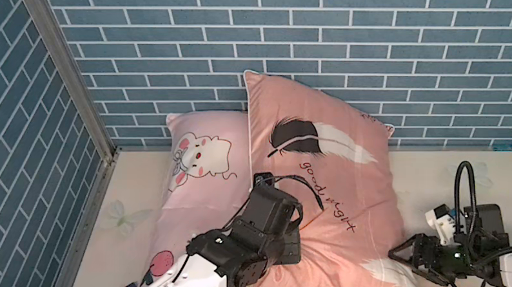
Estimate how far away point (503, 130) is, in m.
1.232
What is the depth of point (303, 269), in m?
0.810
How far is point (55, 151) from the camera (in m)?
1.034
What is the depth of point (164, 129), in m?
1.217
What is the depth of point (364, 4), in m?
0.964
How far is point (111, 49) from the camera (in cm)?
104.3
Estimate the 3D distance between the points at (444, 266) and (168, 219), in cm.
55.0
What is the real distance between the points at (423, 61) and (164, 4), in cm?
56.4
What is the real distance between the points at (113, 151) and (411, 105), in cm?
78.2
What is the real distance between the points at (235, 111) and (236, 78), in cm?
7.6
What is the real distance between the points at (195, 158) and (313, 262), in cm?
39.2
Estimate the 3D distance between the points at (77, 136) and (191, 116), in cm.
27.5
